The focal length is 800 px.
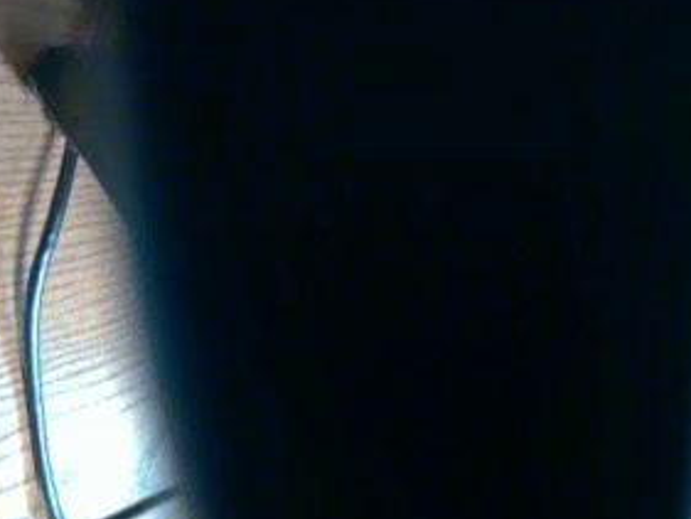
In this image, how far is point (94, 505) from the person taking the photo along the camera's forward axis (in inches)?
15.01

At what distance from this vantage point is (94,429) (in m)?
0.367

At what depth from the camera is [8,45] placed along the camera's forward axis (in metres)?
0.274

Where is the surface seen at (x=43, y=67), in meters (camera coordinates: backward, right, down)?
(-0.284, -0.093, -0.060)

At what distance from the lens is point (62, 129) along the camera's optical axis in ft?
0.973

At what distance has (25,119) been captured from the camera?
288 millimetres

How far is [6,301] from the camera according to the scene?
299 millimetres

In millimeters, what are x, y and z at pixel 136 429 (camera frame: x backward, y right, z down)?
(-400, -95, 81)

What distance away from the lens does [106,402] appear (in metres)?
0.370

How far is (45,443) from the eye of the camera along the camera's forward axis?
33.7cm

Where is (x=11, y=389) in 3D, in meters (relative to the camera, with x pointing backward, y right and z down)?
(-0.312, -0.116, 0.047)

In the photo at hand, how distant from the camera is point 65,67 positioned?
286mm
